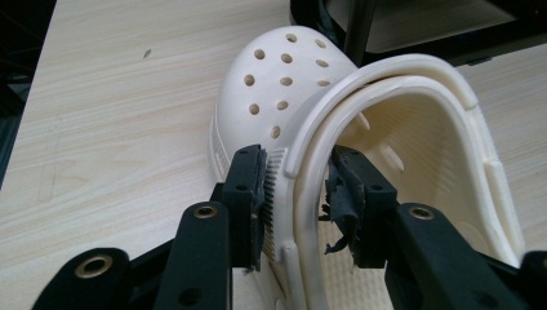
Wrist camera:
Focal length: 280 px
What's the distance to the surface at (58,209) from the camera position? About 0.188 m.
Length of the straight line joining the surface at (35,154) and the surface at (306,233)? The distance is about 0.239 m.
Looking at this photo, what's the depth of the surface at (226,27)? I'd estimate 0.316 m.
